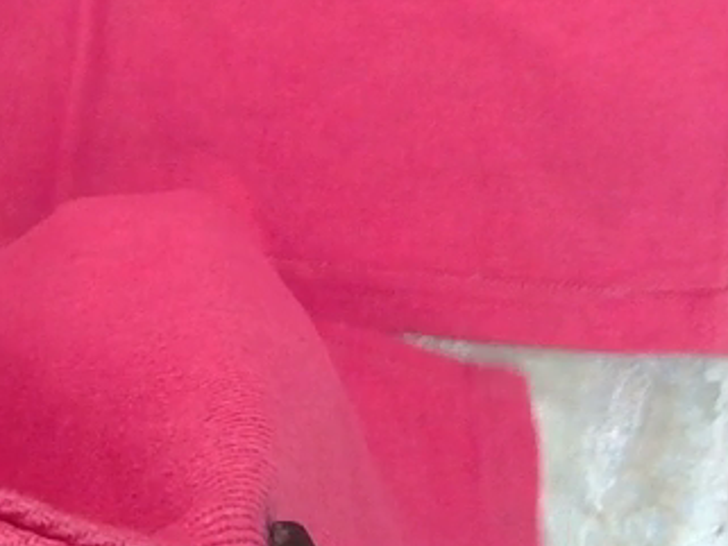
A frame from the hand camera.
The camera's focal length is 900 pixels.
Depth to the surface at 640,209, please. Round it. About 31 centimetres from the camera.
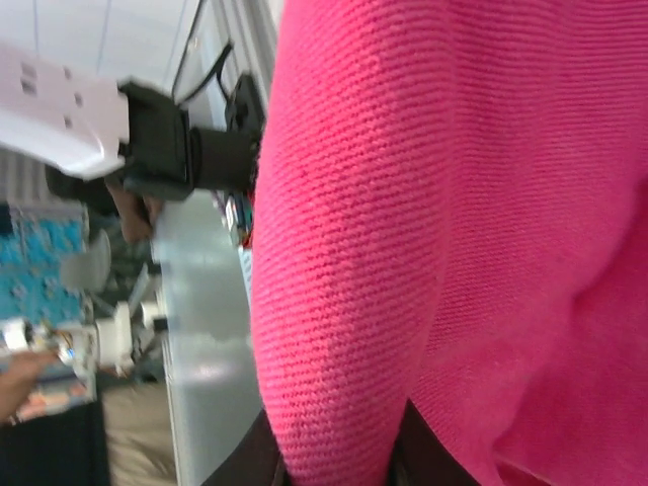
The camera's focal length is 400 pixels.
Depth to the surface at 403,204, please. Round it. About 7 centimetres from the camera.
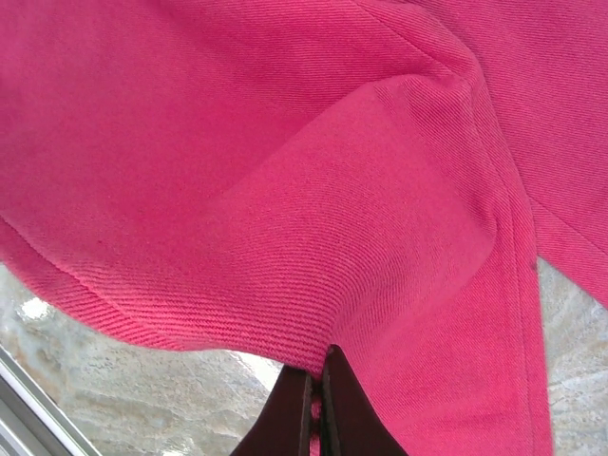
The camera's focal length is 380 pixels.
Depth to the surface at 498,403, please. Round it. About 23 centimetres from the camera.
